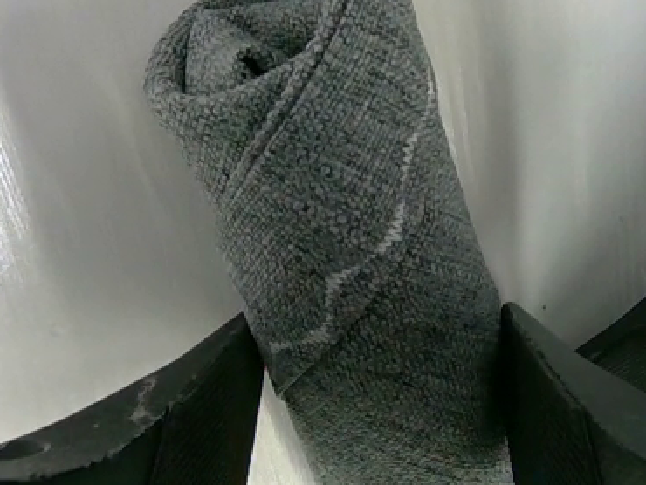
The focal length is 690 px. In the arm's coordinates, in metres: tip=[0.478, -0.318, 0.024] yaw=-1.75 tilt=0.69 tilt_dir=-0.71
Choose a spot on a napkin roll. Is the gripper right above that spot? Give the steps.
Napkin roll: at (337, 201)
Spot straight below the gripper: (364, 312)
Gap right in the picture ≈ -0.015 m
Gap up in the picture ≈ 0.034 m
Picture right, in the arm's axes = (cos(yaw), sin(yaw)) = (cos(-1.75), sin(-1.75)) = (-0.178, -0.984)
Picture up, in the arm's axes = (-sin(yaw), cos(yaw)) = (0.984, -0.178)
Move = gap right × picture right + gap up × picture up = -0.015 × (-0.178, -0.984) + 0.034 × (0.984, -0.178) = (0.036, 0.009) m
Goal = tip + move = (0.478, -0.318) + (0.036, 0.009) = (0.514, -0.309) m
Distance to move = √(0.036² + 0.009²) = 0.037 m
Lined up (within 0.02 m)? 0.037 ≥ 0.02, so no
